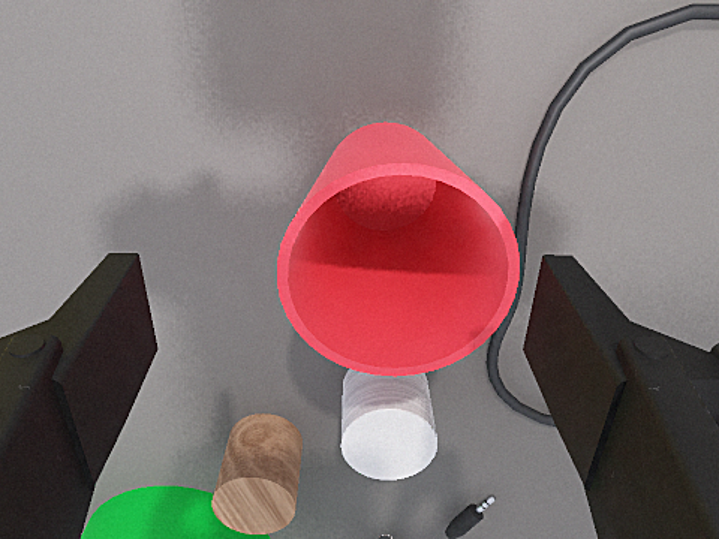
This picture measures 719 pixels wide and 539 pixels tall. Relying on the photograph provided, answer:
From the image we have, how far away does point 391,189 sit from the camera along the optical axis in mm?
223

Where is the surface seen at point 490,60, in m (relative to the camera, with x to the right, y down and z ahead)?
(0.046, -0.074, 0.205)

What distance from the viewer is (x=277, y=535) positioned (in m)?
0.324

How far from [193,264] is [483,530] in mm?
219

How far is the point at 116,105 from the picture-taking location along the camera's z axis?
0.692 ft

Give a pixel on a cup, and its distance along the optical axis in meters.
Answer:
[396,258], 0.214 meters

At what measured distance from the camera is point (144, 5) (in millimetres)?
195

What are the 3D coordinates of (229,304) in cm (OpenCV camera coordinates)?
(-5.7, 1.6, 25.2)

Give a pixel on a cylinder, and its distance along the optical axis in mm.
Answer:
[387,424], 234 mm

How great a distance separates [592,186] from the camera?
0.227 meters

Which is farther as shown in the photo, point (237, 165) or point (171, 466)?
point (171, 466)

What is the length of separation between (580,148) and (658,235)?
0.053m

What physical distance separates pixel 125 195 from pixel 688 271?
0.772ft

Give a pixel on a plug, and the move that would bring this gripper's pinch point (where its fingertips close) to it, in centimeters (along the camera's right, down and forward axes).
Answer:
(468, 518), offset (6.1, 12.5, 19.0)

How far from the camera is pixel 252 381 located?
27.2 cm

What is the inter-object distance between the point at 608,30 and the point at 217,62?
13.7cm

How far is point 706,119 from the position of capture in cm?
21.5

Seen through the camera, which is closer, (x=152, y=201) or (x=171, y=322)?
(x=152, y=201)

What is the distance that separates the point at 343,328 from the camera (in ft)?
0.577

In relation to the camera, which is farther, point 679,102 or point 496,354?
point 496,354
